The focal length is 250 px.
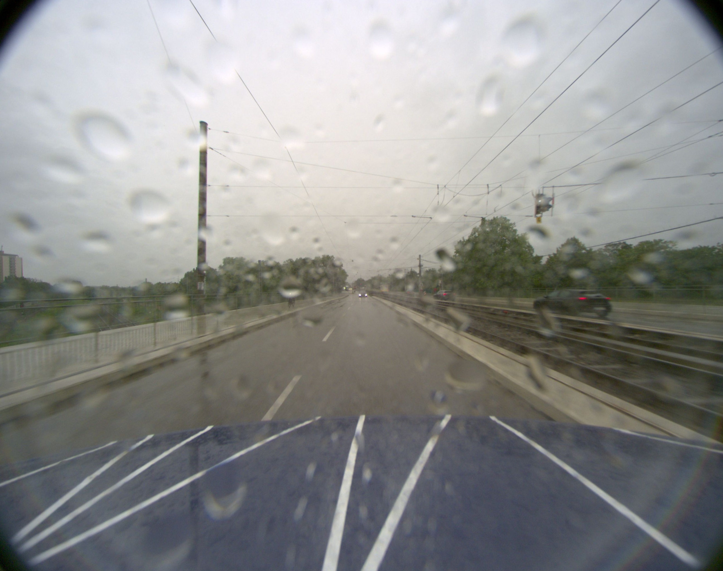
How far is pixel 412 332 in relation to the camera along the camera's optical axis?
924 centimetres

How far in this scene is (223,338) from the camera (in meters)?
8.21

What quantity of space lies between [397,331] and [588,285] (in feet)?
186

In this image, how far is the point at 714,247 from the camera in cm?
5998

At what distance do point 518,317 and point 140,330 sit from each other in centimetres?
1698

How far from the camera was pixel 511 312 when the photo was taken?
15227mm

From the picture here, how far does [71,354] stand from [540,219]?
65.4 feet

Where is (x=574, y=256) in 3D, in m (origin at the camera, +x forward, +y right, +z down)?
(49.09, 40.84, -6.16)

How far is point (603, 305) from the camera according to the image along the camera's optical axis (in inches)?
457

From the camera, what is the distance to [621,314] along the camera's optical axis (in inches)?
454

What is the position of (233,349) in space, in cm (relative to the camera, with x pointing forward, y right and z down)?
(742, -380, 177)

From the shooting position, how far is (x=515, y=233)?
45619 millimetres

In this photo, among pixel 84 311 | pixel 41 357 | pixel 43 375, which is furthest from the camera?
pixel 84 311

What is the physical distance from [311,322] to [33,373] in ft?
29.4

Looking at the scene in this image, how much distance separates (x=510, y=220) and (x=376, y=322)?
4279 cm

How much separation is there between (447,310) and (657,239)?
3489 inches

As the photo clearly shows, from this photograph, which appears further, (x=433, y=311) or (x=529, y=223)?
(x=433, y=311)

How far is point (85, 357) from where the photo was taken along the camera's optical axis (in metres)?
6.00

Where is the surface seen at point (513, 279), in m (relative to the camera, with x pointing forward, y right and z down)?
(41.30, 24.58, -1.48)

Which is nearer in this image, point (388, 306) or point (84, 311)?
point (84, 311)

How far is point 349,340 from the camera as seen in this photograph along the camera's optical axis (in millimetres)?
8018

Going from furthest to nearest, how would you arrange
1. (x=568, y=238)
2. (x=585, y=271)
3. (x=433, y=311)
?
(x=568, y=238)
(x=585, y=271)
(x=433, y=311)

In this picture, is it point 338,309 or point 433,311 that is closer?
point 433,311
